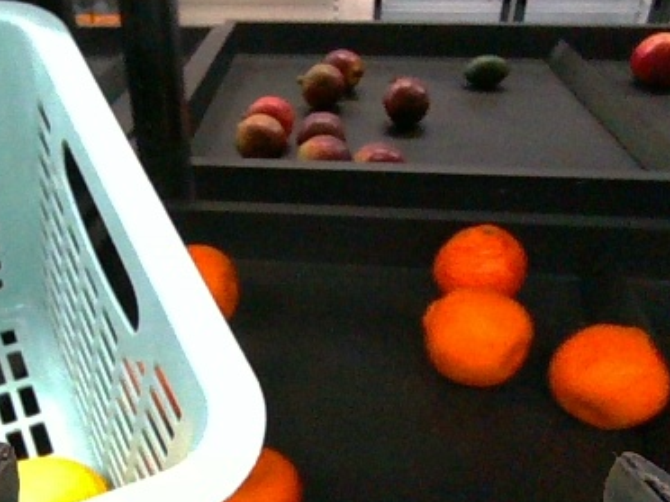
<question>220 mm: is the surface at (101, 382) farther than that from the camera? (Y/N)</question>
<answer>Y</answer>
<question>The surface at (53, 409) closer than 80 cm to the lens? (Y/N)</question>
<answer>Y</answer>
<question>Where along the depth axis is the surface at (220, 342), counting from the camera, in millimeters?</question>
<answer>Roughly 229 mm</answer>
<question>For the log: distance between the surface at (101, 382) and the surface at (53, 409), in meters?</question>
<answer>Roughly 0.080 m</answer>
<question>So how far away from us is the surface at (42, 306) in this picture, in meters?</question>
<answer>Roughly 0.436 m</answer>
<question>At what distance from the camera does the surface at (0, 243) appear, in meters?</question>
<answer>Roughly 0.408 m</answer>
